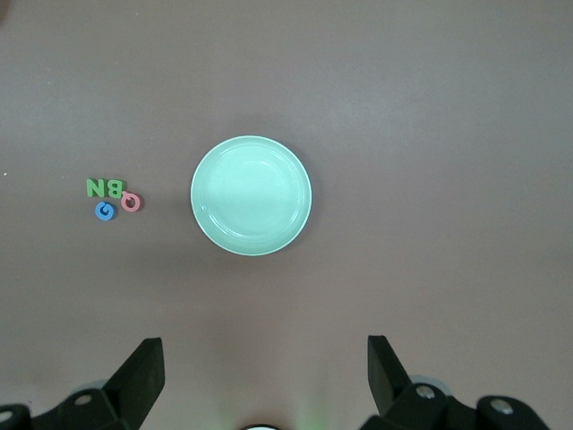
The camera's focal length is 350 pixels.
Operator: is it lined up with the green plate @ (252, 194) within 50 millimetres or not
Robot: No
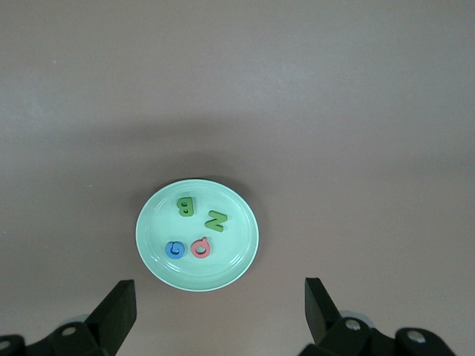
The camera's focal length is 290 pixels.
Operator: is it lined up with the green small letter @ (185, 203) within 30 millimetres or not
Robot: No
